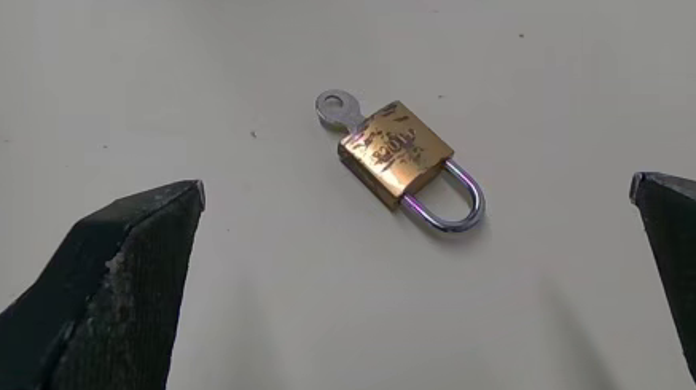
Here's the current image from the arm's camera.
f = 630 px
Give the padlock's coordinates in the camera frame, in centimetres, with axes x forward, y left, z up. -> (17.4, -1.1, -0.3)
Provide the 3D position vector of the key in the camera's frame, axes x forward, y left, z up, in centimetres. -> (18.5, 0.6, 0.9)
